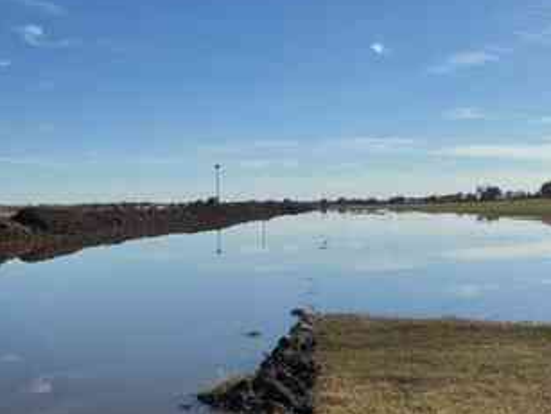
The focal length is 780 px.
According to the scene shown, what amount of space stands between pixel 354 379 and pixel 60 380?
7.13 meters

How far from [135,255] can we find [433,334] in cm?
4152

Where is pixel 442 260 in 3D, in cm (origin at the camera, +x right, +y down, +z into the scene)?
(1023, 346, 5107)

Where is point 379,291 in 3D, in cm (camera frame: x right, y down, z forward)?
(450, 382, 3585)

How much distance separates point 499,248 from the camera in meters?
61.8

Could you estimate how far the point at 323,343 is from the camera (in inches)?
860

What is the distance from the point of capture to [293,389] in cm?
1564

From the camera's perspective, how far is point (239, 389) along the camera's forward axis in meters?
17.0

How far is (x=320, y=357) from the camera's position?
19.6 metres

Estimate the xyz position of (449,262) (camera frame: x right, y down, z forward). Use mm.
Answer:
(10352, 3467, 49598)

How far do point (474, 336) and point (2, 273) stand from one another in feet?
105

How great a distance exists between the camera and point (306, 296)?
115ft

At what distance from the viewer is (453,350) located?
20.0 metres

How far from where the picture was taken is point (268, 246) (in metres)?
71.4

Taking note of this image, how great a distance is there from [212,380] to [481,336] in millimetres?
7922

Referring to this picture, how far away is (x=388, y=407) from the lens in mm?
14284
